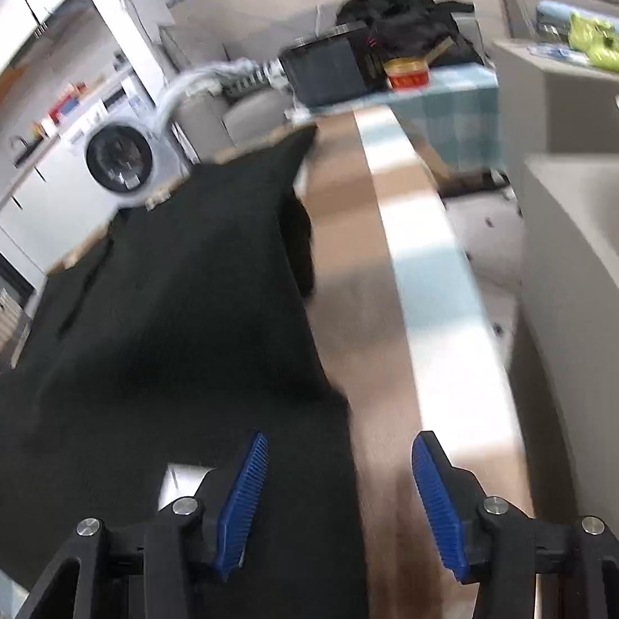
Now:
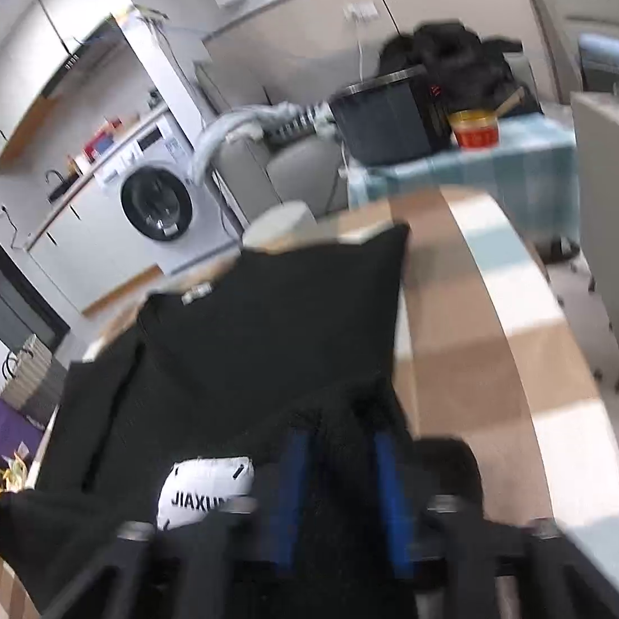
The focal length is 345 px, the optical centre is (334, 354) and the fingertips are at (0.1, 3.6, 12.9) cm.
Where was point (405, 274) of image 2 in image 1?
[309, 157]
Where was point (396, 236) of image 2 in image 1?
[306, 132]
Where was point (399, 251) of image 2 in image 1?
[307, 141]
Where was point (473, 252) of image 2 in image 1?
[361, 139]
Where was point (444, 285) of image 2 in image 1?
[337, 162]
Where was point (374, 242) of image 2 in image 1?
[290, 137]
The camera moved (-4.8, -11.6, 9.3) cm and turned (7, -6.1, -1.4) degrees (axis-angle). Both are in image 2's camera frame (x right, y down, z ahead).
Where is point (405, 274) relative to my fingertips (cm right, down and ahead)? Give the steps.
Match in image 1: (309, 157)
Lens distortion: too large to triangulate
Depth ≈ 28.5 cm
Right of the camera ≈ 6.0 cm
Down from the camera ≈ -6.8 cm
Offset = (right, down, depth) - fingertips = (6.0, -6.8, 28.5) - (0.1, 3.6, 12.9) = (5.9, -10.4, 15.6) cm
Between the fingers? no
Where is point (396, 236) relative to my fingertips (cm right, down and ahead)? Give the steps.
Match in image 1: (306, 132)
Lens distortion: too large to triangulate
Depth ≈ 31.5 cm
Right of the camera ≈ 5.9 cm
Down from the camera ≈ -11.4 cm
Offset = (right, down, depth) - fingertips = (5.9, -11.4, 31.5) - (0.1, 3.6, 12.9) = (5.8, -15.0, 18.6) cm
Between the fingers? no
